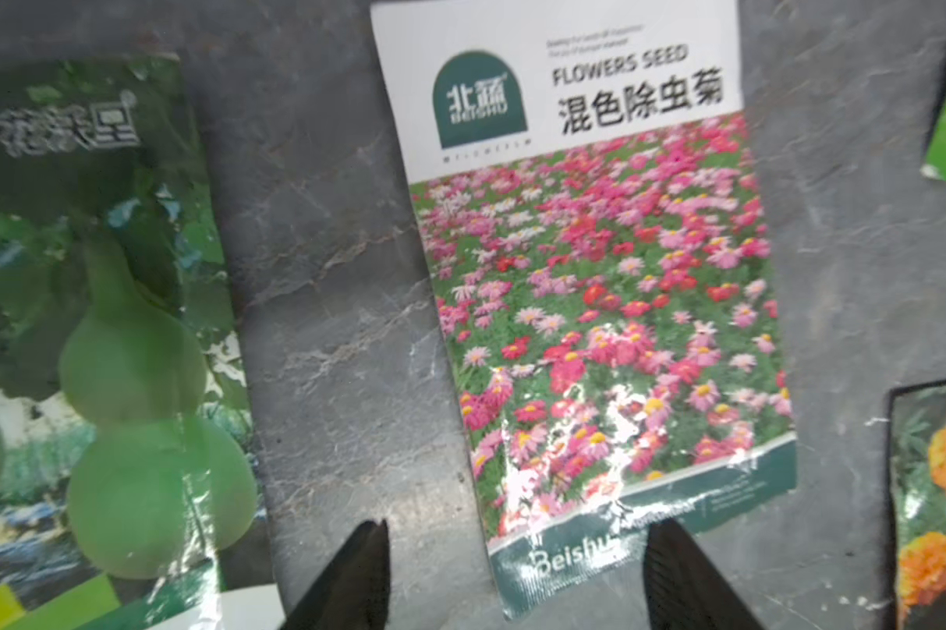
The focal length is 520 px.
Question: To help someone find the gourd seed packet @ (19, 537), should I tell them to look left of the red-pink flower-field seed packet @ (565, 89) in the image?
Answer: Yes.

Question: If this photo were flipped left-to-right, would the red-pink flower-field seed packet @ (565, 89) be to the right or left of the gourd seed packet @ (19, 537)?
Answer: Left.

